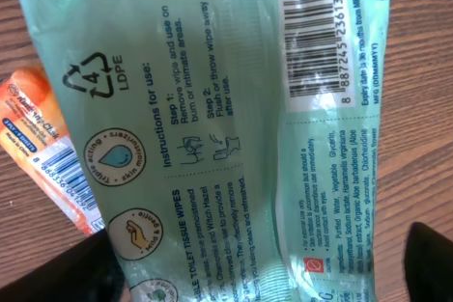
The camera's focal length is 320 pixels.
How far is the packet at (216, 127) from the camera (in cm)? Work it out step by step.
Actual size ≈ 6.8 cm
Opposite edges: (69, 127), (378, 127)
Apparent size = 378 − 69 = 309 px
Depth = focal length × actual size / apparent size = 320 × 6.8 / 309 = 7.0 cm
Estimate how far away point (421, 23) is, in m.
0.18
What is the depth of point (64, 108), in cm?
6.4
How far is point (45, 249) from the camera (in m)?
0.18
